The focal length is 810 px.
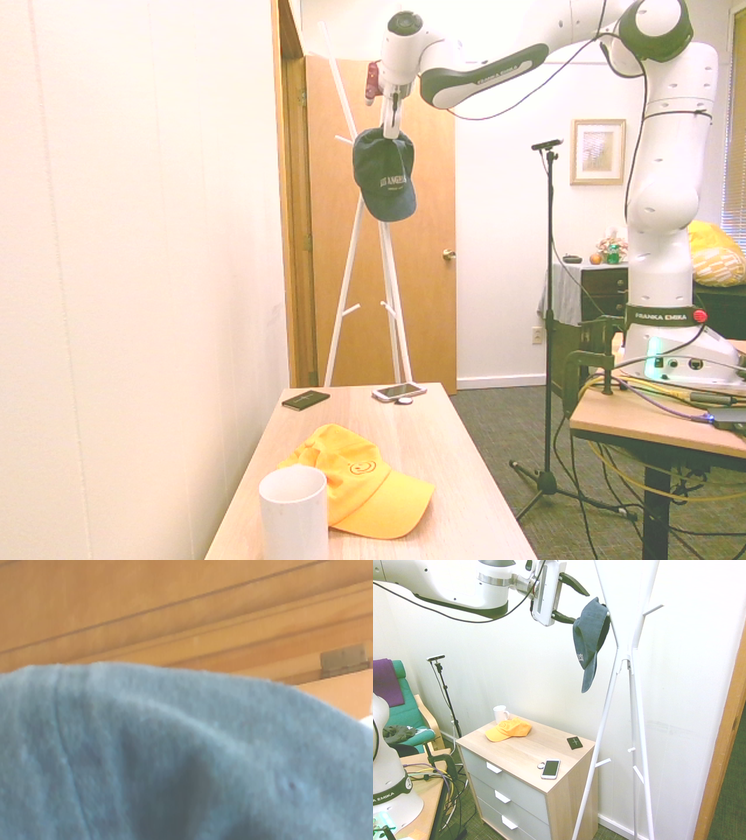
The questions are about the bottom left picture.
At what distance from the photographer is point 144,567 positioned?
1792mm

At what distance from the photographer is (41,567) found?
2000 mm

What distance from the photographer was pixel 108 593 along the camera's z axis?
72.96 inches

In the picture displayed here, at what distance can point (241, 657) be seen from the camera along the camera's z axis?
5.203ft

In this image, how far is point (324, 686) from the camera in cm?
143.4

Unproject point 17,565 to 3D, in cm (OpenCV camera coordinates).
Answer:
(-41.6, -32.7, 205.1)

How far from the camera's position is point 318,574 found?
1507mm

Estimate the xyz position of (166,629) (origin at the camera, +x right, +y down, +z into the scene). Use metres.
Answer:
(-0.042, -0.148, 1.728)

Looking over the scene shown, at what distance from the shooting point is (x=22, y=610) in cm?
202.5

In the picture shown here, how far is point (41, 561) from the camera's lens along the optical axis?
2001mm

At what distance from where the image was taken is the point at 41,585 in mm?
1994

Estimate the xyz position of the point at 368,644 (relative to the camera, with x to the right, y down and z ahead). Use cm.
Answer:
(31.6, -9.7, 142.8)

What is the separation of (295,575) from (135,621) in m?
0.407
